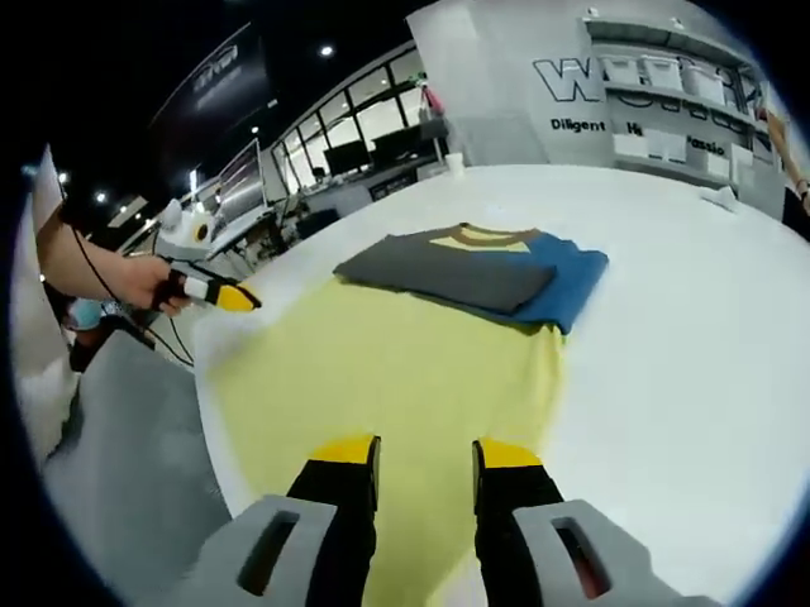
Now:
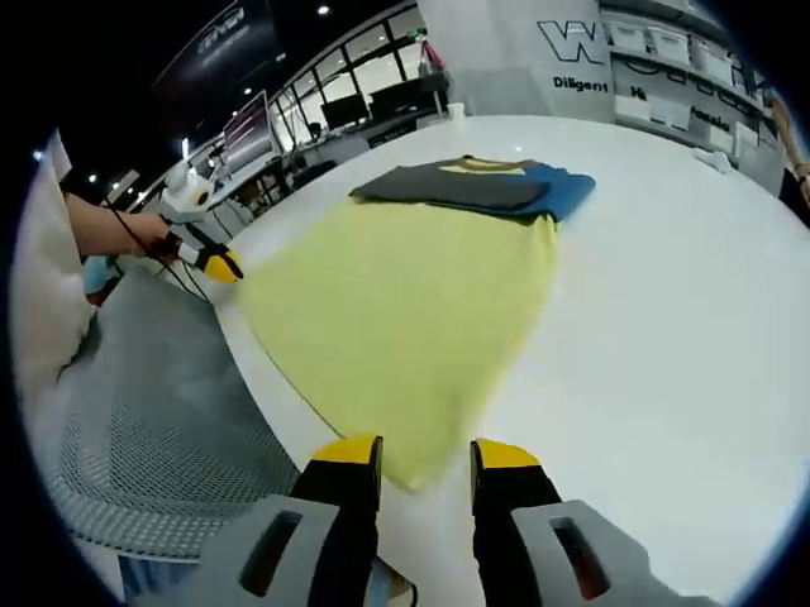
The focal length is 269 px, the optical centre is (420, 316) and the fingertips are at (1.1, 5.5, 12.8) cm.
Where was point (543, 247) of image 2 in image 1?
[547, 375]
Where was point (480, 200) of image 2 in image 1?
[473, 296]
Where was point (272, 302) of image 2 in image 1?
[253, 403]
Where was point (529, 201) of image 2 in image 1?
[532, 298]
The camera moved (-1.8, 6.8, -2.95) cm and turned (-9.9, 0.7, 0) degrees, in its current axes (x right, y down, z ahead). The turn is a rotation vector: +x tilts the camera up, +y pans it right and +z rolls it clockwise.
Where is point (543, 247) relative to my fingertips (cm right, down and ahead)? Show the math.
In image 1: (547, 375)
Lens distortion: too large to triangulate
Depth by eye ~ 20.1 cm
Right of the camera ~ 10.2 cm
Down from the camera ~ -5.8 cm
Offset = (right, down, depth) - fingertips = (10.2, -5.8, 20.1) - (1.1, 5.5, 12.8) = (9.1, -11.3, 7.3) cm
Between the fingers? no
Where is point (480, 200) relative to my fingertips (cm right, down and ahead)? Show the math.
In image 1: (473, 296)
Lens distortion: too large to triangulate
Depth by eye ~ 28.1 cm
Right of the camera ~ 6.8 cm
Down from the camera ~ -13.3 cm
Offset = (right, down, depth) - fingertips = (6.8, -13.3, 28.1) - (1.1, 5.5, 12.8) = (5.7, -18.8, 15.3) cm
Between the fingers? no
